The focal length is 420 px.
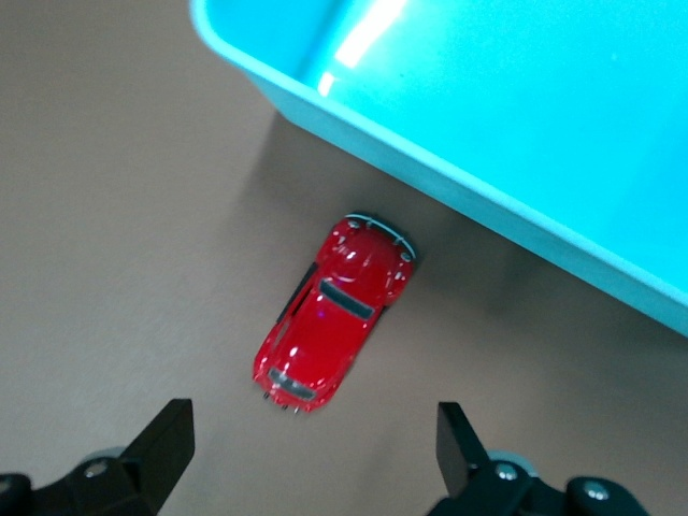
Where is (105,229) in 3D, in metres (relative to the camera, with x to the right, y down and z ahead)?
(-0.132, -0.017, 0.226)

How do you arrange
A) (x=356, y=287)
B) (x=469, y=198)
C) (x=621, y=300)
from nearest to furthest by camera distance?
(x=469, y=198), (x=356, y=287), (x=621, y=300)

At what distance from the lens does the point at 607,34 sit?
22.6 centimetres

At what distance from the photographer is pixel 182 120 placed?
0.223 metres

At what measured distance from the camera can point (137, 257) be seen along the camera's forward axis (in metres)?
0.227

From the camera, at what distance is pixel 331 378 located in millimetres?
211

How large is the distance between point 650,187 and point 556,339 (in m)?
0.100

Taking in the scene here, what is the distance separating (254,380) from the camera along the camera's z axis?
233 millimetres

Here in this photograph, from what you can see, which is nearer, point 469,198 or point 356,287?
point 469,198

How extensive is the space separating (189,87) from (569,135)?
209 mm

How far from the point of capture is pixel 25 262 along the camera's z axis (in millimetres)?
226

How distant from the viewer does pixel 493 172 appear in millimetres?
228

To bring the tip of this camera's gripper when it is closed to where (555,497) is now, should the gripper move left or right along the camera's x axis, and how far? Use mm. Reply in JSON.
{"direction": "right", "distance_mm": 62}

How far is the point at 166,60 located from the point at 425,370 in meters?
0.221

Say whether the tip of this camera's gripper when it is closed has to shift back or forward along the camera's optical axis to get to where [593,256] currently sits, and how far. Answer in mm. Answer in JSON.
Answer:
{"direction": "back", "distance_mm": 23}

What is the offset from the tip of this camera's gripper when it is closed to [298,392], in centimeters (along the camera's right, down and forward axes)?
(-1.4, 0.8, 4.7)

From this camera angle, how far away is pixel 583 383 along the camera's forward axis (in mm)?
240

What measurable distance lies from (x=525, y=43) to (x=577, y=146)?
63 millimetres

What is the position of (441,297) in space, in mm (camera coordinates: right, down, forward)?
(53, 21, 234)

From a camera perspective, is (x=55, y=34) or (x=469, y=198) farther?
(x=55, y=34)

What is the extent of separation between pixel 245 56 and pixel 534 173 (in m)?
0.170

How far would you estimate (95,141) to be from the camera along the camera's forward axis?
22.2 centimetres

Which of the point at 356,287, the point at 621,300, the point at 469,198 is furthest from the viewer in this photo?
the point at 621,300

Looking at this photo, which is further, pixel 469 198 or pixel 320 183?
pixel 320 183

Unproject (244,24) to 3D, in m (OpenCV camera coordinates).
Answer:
(-0.034, -0.079, 0.139)

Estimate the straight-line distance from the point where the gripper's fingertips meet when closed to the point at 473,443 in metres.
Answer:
0.066

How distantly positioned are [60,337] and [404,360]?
0.632ft
